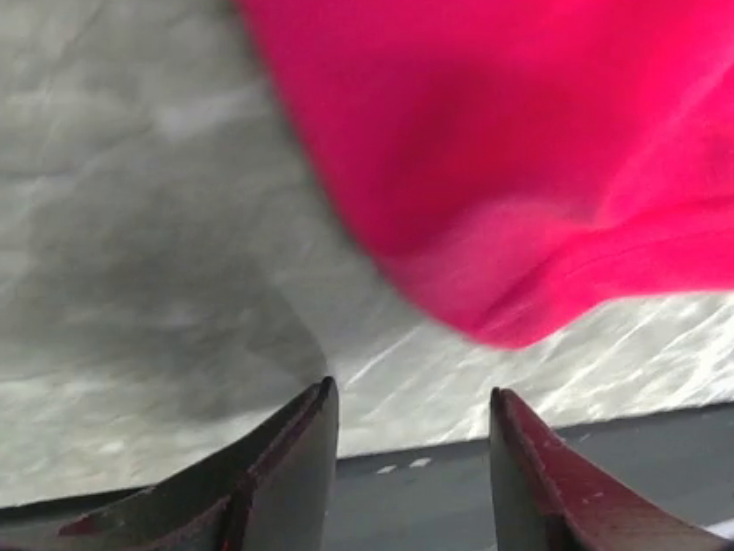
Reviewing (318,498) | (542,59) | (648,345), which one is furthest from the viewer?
(648,345)

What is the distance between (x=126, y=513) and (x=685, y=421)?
22.7 cm

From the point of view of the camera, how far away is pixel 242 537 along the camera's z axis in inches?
3.22

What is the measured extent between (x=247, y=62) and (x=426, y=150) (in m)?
0.031

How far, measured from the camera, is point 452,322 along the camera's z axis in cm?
15.0

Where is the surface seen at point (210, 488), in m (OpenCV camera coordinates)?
(-0.020, 0.027, 0.089)

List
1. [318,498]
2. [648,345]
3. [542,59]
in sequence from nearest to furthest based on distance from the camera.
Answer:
1. [542,59]
2. [318,498]
3. [648,345]

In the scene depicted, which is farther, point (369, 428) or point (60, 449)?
point (369, 428)

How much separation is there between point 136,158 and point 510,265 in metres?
0.073

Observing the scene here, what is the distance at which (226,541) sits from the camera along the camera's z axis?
7.8 centimetres

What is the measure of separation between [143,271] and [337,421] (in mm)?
58

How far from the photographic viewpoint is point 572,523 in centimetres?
7.2

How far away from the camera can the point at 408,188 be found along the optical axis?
0.117 meters

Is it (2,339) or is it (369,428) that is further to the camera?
(369,428)

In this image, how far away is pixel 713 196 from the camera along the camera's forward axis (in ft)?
0.438

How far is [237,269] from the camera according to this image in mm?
121

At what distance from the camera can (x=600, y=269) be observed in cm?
14.4

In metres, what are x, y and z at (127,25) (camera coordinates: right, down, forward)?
(-0.028, -0.030, 0.088)

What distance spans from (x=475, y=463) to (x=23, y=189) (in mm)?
152

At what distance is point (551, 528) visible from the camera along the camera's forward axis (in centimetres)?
7.2

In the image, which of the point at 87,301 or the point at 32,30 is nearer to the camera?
the point at 32,30

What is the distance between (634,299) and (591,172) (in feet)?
0.239

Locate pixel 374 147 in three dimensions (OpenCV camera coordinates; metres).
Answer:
(0.001, -0.020, 0.110)
